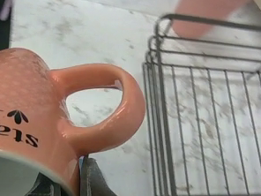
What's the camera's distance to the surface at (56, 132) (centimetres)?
11.7 centimetres

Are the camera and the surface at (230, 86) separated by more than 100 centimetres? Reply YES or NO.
NO

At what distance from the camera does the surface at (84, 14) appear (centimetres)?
53.7 centimetres

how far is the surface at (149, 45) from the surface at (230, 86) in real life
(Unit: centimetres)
14.7 centimetres

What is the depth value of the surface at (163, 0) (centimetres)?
60.3 centimetres

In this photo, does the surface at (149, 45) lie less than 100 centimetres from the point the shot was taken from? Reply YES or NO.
YES

